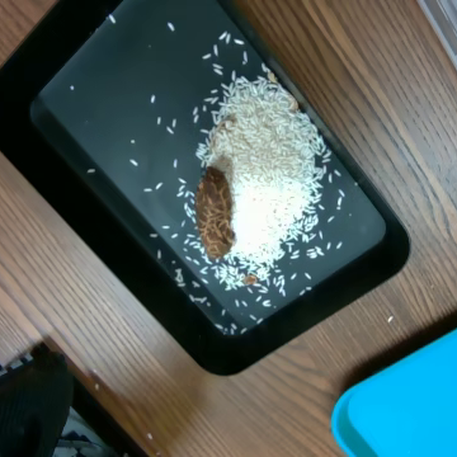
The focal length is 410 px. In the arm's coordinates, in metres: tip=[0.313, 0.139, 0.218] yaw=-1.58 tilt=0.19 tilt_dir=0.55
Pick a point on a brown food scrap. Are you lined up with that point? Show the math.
Brown food scrap: at (212, 207)
Going straight down, the gripper lands at: (298, 189)
Error right in the image ≈ -0.059 m
Error up in the image ≈ -0.011 m
Image right, in the arm's axes = (cos(yaw), sin(yaw)) = (cos(-1.58), sin(-1.58)) = (-0.009, -1.000)
Image up, in the arm's axes = (-sin(yaw), cos(yaw)) = (1.000, -0.009)
Move = error right × image right + error up × image up = -0.059 × (-0.009, -1.000) + (-0.011) × (1.000, -0.009) = (-0.010, 0.059) m
Goal = tip + move = (0.313, 0.139) + (-0.010, 0.059) = (0.303, 0.198) m
Length of the move = √((-0.010)² + 0.059²) = 0.060 m
Lined up (within 0.02 m)? 0.060 ≥ 0.02, so no
